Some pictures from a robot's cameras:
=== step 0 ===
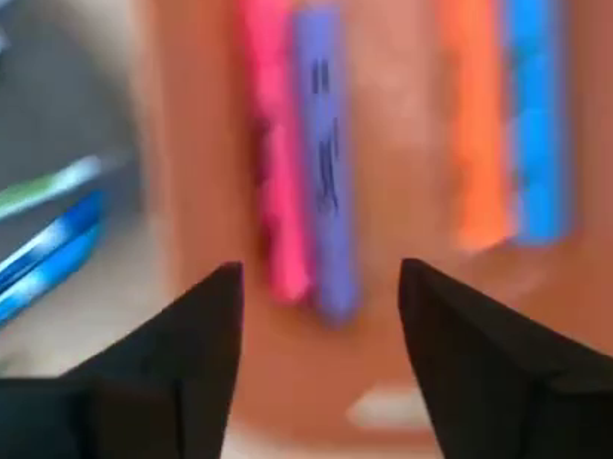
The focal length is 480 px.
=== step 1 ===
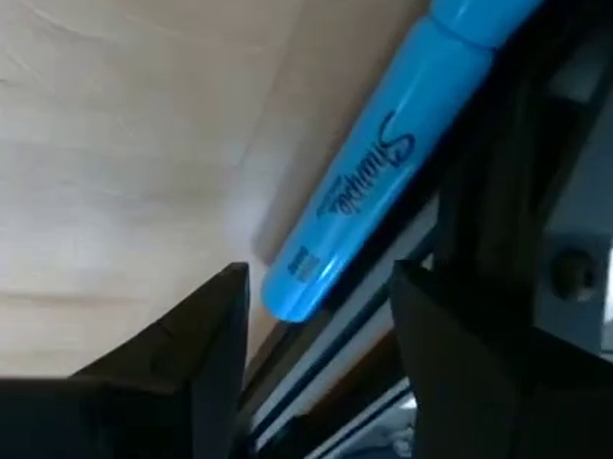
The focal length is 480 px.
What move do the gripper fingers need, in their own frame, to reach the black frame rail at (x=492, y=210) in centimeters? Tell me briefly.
About 3.9 cm right, 1.5 cm up and 0.4 cm forward.

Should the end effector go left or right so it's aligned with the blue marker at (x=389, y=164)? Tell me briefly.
right

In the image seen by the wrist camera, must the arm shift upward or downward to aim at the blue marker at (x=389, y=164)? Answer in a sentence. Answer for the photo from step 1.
Shift up.

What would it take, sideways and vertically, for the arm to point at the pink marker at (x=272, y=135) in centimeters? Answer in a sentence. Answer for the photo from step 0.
I'd say 1.0 cm left and 1.1 cm up.

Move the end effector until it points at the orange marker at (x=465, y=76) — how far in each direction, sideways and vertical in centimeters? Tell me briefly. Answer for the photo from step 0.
6.5 cm right and 3.4 cm up, roughly.

